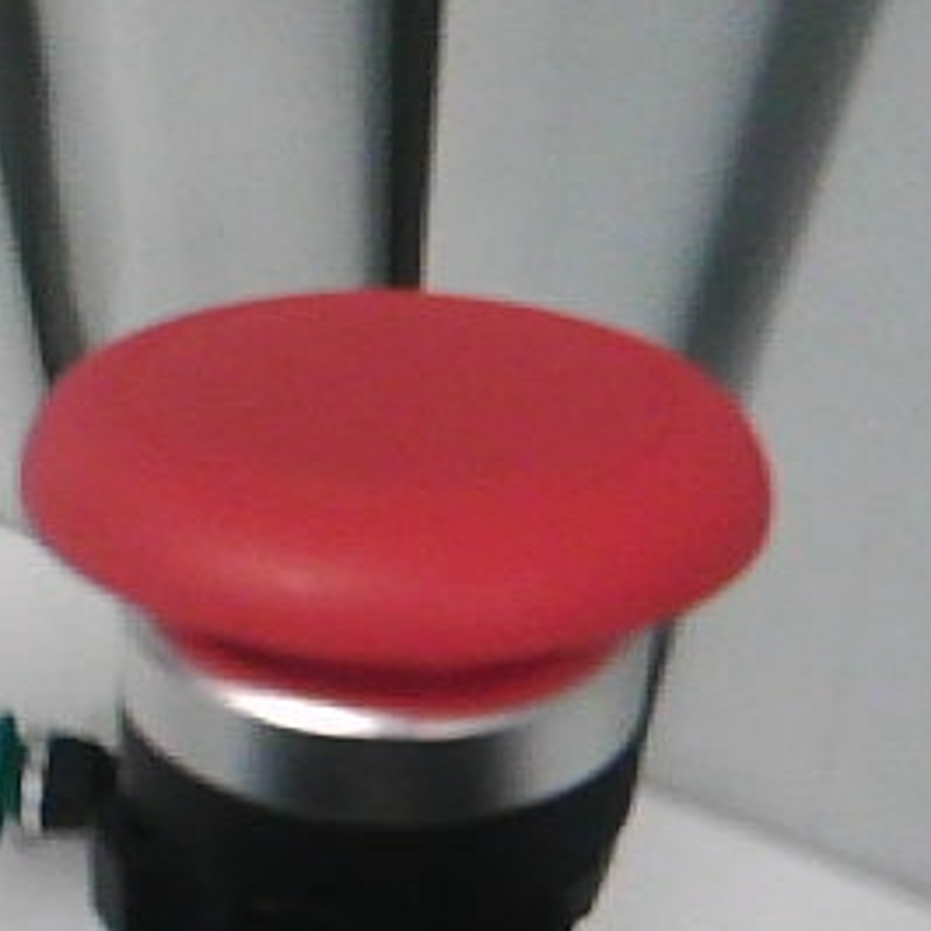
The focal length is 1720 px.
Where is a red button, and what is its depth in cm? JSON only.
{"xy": [407, 495], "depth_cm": 8.4}
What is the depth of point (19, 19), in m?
0.46
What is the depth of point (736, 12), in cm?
34.4
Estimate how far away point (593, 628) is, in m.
0.09
